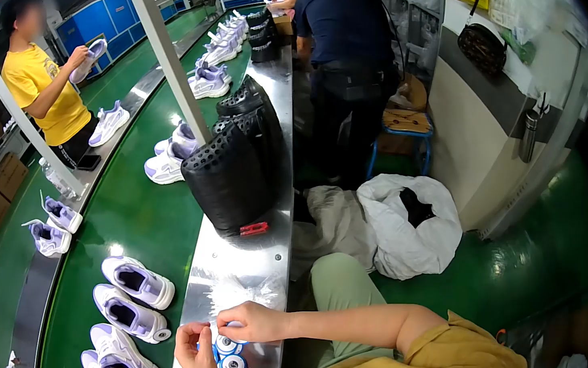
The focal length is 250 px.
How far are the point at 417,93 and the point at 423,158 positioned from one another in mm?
418

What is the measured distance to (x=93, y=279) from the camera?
537 mm

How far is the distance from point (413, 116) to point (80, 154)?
5.596ft

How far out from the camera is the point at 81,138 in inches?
33.01

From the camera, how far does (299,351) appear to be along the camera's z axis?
1.851ft

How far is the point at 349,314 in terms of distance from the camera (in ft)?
1.09

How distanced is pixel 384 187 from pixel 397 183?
0.268 feet

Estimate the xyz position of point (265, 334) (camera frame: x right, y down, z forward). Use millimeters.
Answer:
(-35, 220, 313)

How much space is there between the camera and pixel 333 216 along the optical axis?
116.6 cm

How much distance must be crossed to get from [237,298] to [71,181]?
0.81 meters

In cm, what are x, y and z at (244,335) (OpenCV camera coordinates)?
(-6.7, 22.9, 31.7)

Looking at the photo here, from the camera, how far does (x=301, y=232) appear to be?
1184 mm

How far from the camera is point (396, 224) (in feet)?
3.53

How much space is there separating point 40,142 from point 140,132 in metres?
0.53

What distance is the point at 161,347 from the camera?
0.41 metres

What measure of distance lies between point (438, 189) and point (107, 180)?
5.049 feet

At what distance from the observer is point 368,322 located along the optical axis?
0.32 metres

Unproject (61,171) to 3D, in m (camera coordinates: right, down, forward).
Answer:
(-0.877, -0.062, 0.629)
